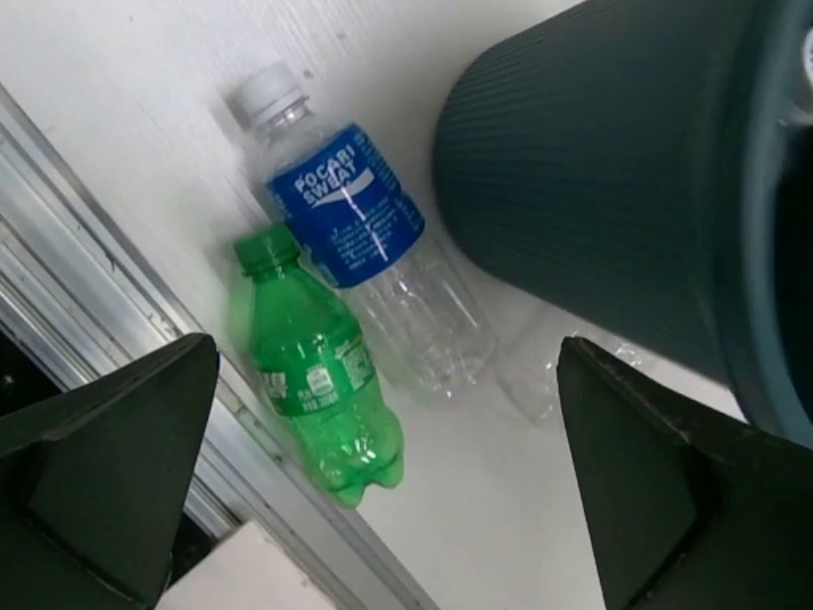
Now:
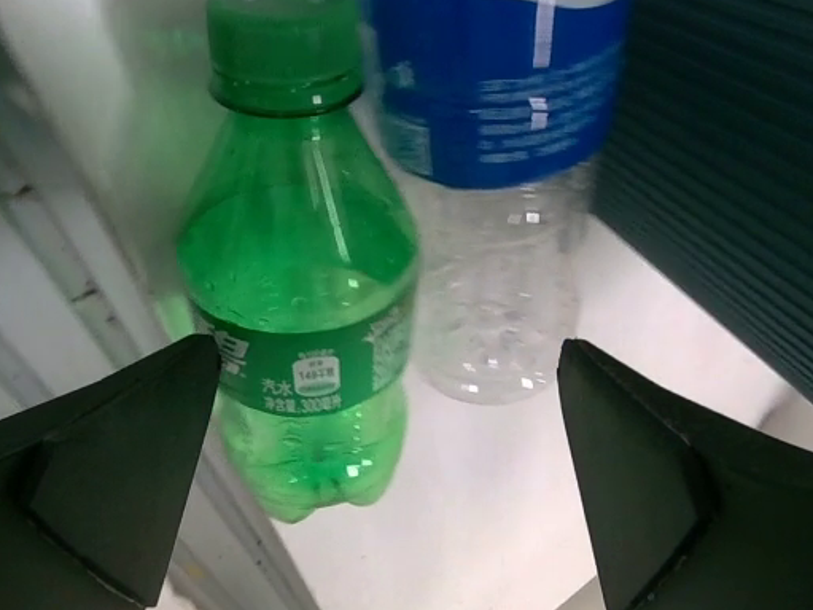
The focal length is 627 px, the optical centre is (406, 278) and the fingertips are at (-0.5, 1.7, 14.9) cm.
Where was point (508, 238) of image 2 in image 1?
[398, 300]
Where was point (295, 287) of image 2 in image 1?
[294, 340]
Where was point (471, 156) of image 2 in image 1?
[346, 269]
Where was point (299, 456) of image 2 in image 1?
[340, 444]
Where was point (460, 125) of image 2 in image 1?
[333, 258]
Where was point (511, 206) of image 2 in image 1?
[387, 285]
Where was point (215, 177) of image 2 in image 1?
[255, 309]
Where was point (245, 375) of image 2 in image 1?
[289, 394]
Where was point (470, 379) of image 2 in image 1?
[443, 389]
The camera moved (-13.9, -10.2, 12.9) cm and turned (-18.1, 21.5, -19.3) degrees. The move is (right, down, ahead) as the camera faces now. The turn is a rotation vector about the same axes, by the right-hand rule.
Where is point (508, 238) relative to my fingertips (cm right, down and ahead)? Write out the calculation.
In image 1: (398, 300)
Lens distortion: small
Corrected for the turn = (398, 300) rotated by (18.1, -21.5, 19.3) degrees = (175, 44)
Parallax in x = 175 - 508 = -333 px
Pixels from centre = 175 - 406 = -231 px
Depth = (focal length * move right - pixels from centre * move ahead) / parallax = (627 * (-13.9) - (-231) * 12.9) / (-333) = (-8715.3 - (-2979.9)) / (-333) = -5735.4 / (-333) = 17.2 cm
Right of the camera = (x - centre x) * depth / focal length = (508 - 406) * 17.2 / 627 = 2.8 cm
Down from the camera = (y - centre y) * depth / focal length = (238 - 278) * 17.2 / 627 = -1.1 cm
Offset = (right, down, depth) - fingertips = (2.8, -1.1, 17.2) - (-0.5, 1.7, 14.9) = (3.3, -2.8, 2.3) cm
Between the fingers? no
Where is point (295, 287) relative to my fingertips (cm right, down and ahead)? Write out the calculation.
In image 1: (294, 340)
Lens distortion: small
Corrected for the turn = (294, 340) rotated by (18.1, -21.5, 19.3) degrees = (34, 40)
Parallax in x = 34 - 295 = -261 px
Pixels from centre = 34 - 406 = -372 px
Depth = (focal length * move right - pixels from centre * move ahead) / parallax = (627 * (-13.9) - (-372) * 12.9) / (-261) = (-8715.3 - (-4798.8)) / (-261) = -3916.5 / (-261) = 15.0 cm
Right of the camera = (x - centre x) * depth / focal length = (295 - 406) * 15.0 / 627 = -2.7 cm
Down from the camera = (y - centre y) * depth / focal length = (287 - 278) * 15.0 / 627 = 0.2 cm
Offset = (right, down, depth) - fingertips = (-2.7, 0.2, 15.0) - (-0.5, 1.7, 14.9) = (-2.2, -1.5, 0.1) cm
Between the fingers? maybe
